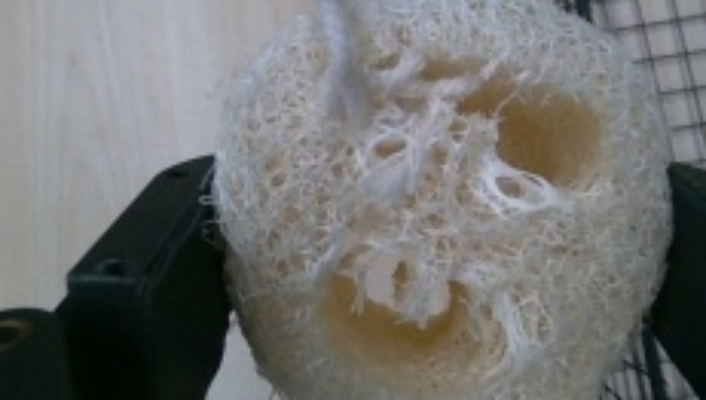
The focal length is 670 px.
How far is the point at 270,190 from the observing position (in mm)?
66

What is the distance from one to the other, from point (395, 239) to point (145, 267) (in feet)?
0.083

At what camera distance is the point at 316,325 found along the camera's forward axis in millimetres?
70

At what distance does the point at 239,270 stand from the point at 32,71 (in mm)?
228

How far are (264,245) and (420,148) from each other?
0.73 inches

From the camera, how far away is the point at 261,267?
69 mm

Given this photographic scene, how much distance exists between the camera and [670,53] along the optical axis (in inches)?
9.39

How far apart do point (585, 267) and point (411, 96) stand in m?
0.025

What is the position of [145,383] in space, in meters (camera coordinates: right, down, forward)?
(-0.021, 0.018, 0.069)

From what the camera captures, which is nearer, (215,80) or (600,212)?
(600,212)

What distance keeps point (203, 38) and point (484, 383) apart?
21.5 centimetres

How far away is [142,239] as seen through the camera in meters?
0.073

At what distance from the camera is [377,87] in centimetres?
6.6

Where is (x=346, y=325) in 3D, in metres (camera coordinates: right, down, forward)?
(-0.001, 0.013, 0.071)

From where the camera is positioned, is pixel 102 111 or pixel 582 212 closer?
pixel 582 212

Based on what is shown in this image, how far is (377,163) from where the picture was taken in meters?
0.066

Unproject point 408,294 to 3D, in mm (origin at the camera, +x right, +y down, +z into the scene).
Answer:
(6, 10, 69)

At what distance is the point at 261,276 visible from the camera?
0.070 metres

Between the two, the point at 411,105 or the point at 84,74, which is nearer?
the point at 411,105

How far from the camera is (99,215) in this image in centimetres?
25.5
